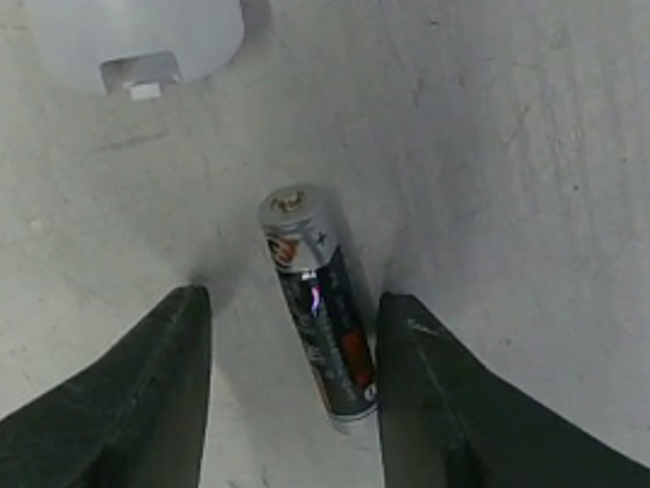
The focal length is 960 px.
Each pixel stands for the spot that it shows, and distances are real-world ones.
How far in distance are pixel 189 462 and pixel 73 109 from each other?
51mm

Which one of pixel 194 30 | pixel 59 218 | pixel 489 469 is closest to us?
pixel 489 469

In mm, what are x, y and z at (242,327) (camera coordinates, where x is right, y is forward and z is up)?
(-13, 153, -13)

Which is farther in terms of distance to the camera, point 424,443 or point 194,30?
point 194,30

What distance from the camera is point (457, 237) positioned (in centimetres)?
14.2

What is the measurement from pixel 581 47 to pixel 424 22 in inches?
0.82

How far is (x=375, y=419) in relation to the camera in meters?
0.162

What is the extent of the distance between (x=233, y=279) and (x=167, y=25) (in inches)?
1.82

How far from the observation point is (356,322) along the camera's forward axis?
148mm

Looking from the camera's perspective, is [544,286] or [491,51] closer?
[491,51]

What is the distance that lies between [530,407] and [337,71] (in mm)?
53

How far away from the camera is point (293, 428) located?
0.166m

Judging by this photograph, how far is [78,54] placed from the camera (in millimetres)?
119

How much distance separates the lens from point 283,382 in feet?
0.525

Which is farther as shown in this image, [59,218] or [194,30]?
[59,218]

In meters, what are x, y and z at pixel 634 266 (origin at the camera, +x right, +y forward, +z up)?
(0.046, 0.143, -0.003)

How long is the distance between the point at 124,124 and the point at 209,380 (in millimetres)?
47

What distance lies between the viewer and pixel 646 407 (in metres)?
0.159

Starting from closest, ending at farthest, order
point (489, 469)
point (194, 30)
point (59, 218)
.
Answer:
point (489, 469) → point (194, 30) → point (59, 218)

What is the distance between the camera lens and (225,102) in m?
0.130

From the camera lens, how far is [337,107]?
130 mm

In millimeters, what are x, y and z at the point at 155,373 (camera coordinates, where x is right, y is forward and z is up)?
(-19, 108, -14)
